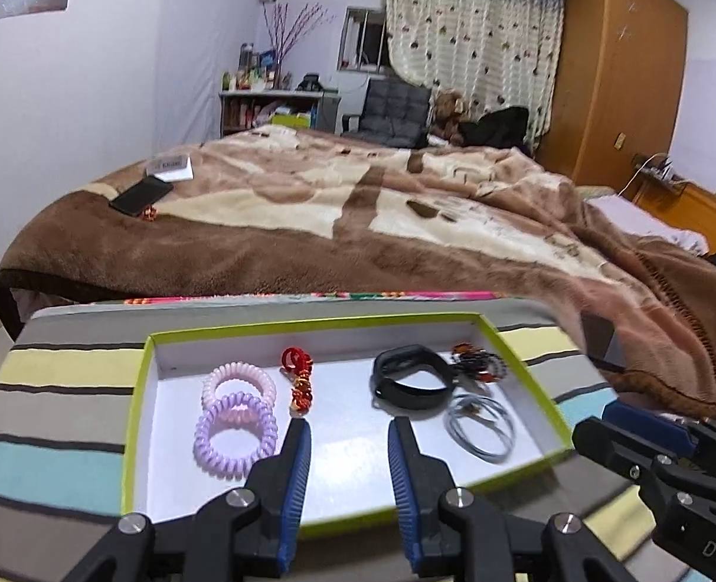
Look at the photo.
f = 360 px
**Question:** How far back from the lens is the striped cushion at (58, 443)?
**Answer:** About 16.7 centimeters from the camera.

**Question:** Order the red knot charm at (300, 381) and the phone at (140, 195) by distance to the camera: which is closest?
**Answer:** The red knot charm sits closer.

**Question:** Is the surface at (169, 129) located more distant from the camera compared to the brown blanket at (353, 225)? Reply YES or NO.
**Answer:** YES

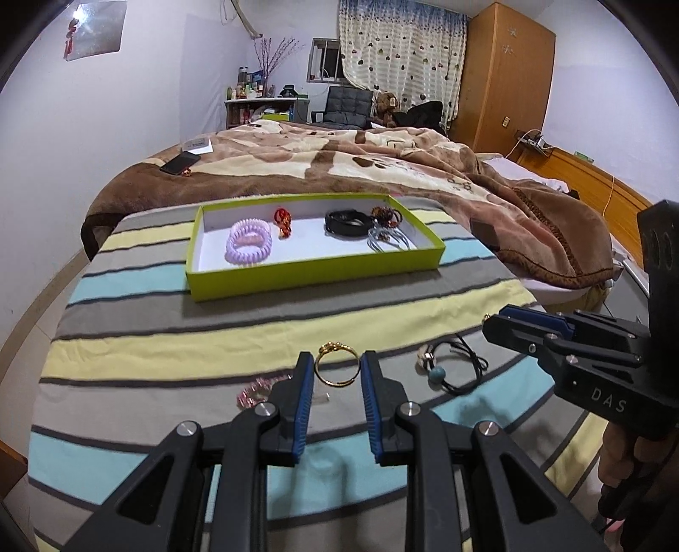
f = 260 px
**Question:** How far back from the lens is the dark phone at (179, 162)?
**Answer:** About 66.8 centimeters from the camera.

**Question:** Order the shallow green tray at (314, 272) and the blue bead at (437, 375) by distance to the camera: which is closest?
**Answer:** The blue bead sits closer.

**Question:** Is the striped sheet at (238, 340) located more distant from the camera compared to the brown patterned blanket at (382, 170)? Reply YES or NO.
**Answer:** NO

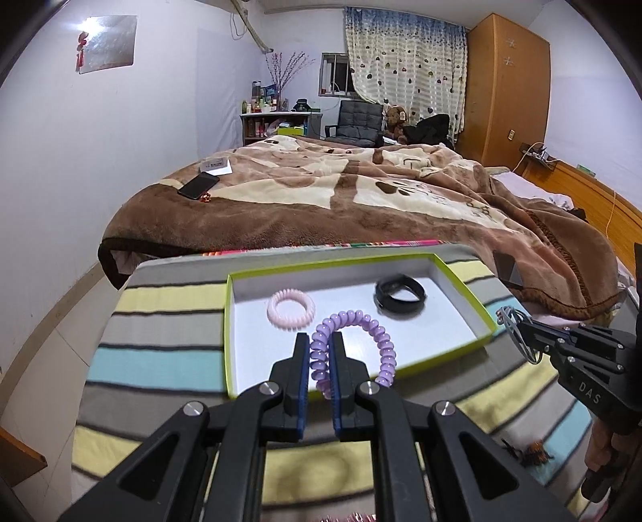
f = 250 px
**Question:** How far back from the lens is the lime-green tray at (231, 321)?
**Answer:** About 23.4 centimeters from the camera.

**Question:** Order the surface at (440, 306) and the phone at (199, 187) by distance to the camera: which is closest?
**Answer:** The surface at (440, 306) sits closer.

**Question:** Is the brown blanket at (361, 201) located more distant from the camera compared to the surface at (274, 71)? Reply YES or NO.
**Answer:** NO

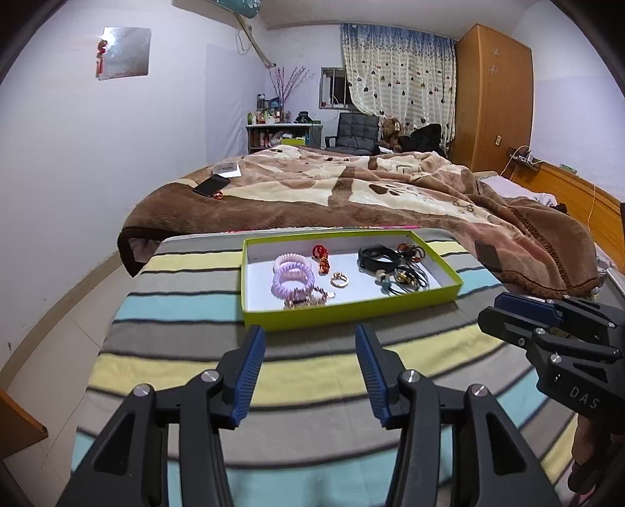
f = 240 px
**Question:** How far back from the lens is the green tray at (348, 312)?
**Answer:** About 24.7 centimeters from the camera.

**Question:** Order the surface at (278, 134) and the striped cloth at (188, 351) by distance to the camera: which is closest?
**Answer:** The striped cloth at (188, 351) sits closer.

**Question:** Is the surface at (223, 425) located more distant from the camera compared to the surface at (195, 304)? Reply YES or NO.
**Answer:** NO

